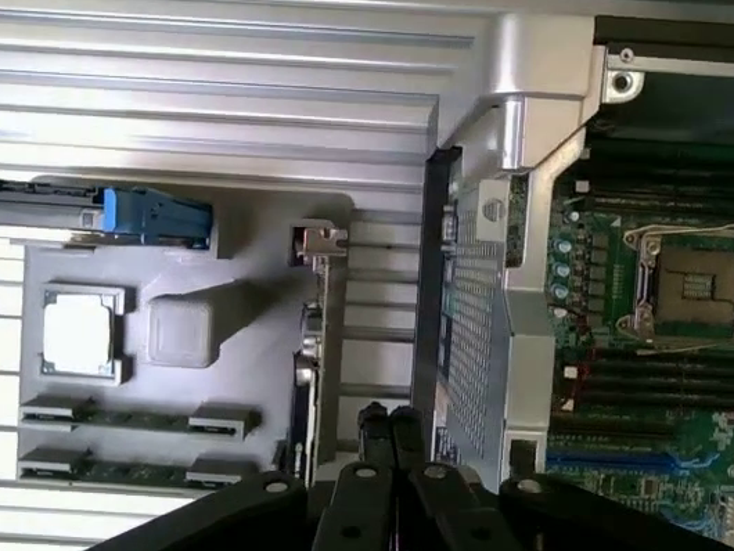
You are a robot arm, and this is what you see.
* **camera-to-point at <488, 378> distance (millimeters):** 232
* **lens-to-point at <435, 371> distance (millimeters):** 357
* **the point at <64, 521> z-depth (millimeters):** 369
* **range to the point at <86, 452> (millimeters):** 360
